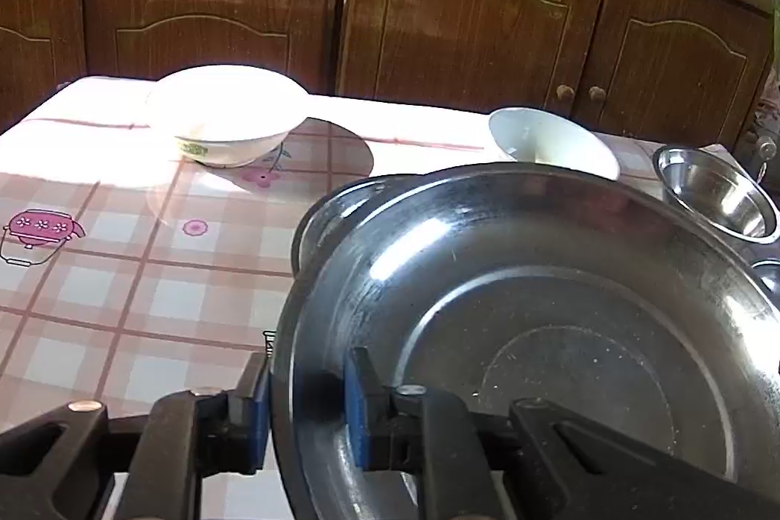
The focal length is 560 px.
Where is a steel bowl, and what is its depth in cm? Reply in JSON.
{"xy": [714, 190], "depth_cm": 51.1}
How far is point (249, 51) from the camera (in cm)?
77.9
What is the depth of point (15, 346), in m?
0.31
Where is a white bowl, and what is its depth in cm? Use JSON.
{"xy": [226, 115], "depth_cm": 52.2}
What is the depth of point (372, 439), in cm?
10.2
